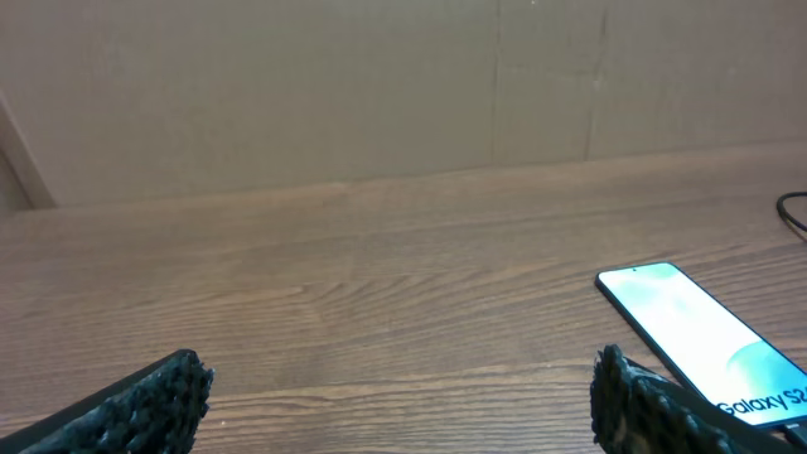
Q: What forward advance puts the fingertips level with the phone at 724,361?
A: Approx. 141 mm.
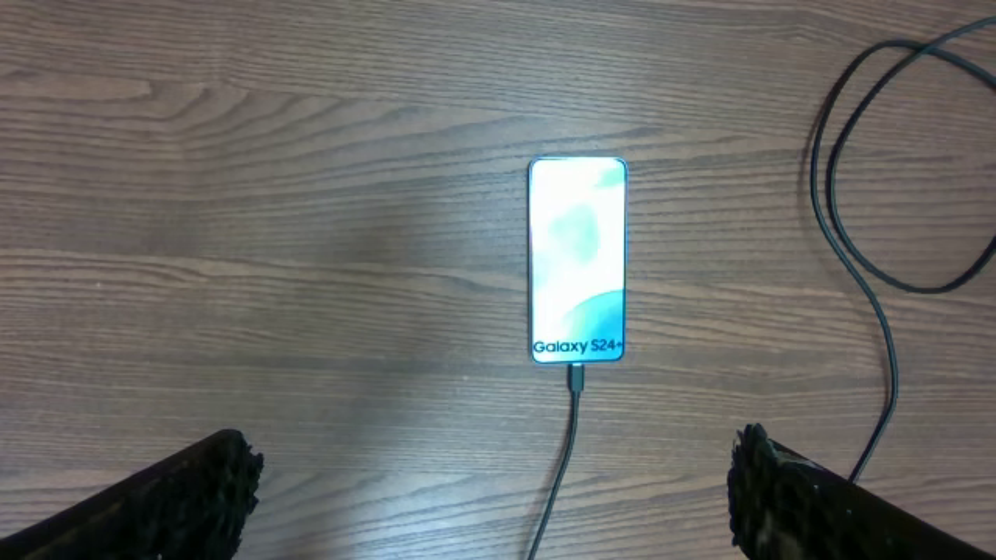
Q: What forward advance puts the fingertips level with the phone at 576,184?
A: Approx. 307 mm.
